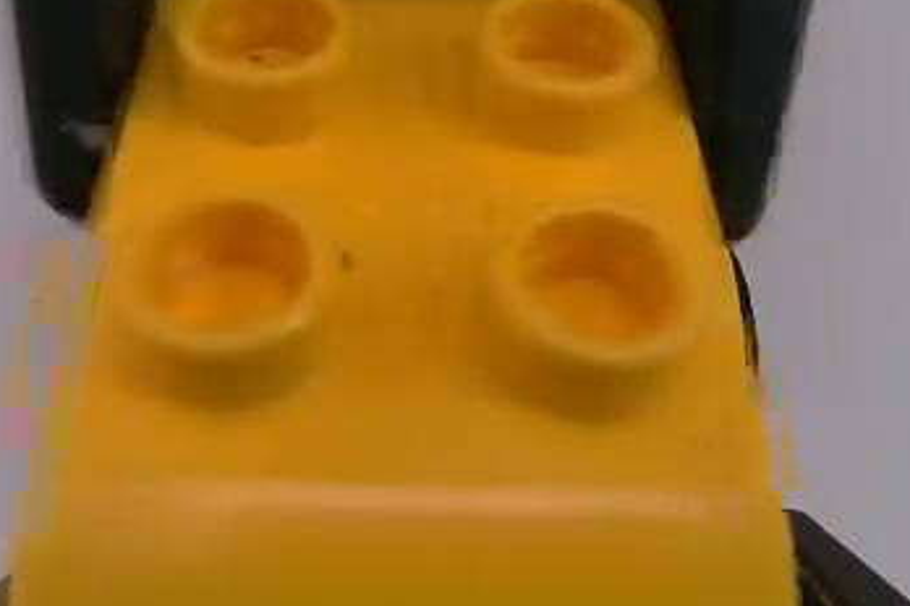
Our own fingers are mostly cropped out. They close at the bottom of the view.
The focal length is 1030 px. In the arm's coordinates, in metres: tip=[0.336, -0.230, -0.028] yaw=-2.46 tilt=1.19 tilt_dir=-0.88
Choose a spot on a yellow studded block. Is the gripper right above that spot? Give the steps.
Yellow studded block: at (406, 437)
Spot straight below the gripper: (433, 578)
Gap right in the image: about 0.001 m
Gap up in the image: about -0.016 m (measured parallel to the ground, though from here the point appears above the landing spot)
Image right, in the arm's axes = (cos(yaw), sin(yaw)) = (cos(-2.46), sin(-2.46)) = (-0.777, -0.630)
Image up, in the arm's axes = (-sin(yaw), cos(yaw)) = (0.630, -0.777)
Move = gap right * image right + gap up * image up = 0.001 * (-0.777, -0.630) + (-0.016) * (0.630, -0.777) = (-0.011, 0.012) m
Goal = tip + move = (0.336, -0.230) + (-0.011, 0.012) = (0.325, -0.218) m
Distance to move = sqrt((-0.011)^2 + 0.012^2) = 0.016 m
Lined up (within 0.02 m)? 0.016 < 0.02, so yes
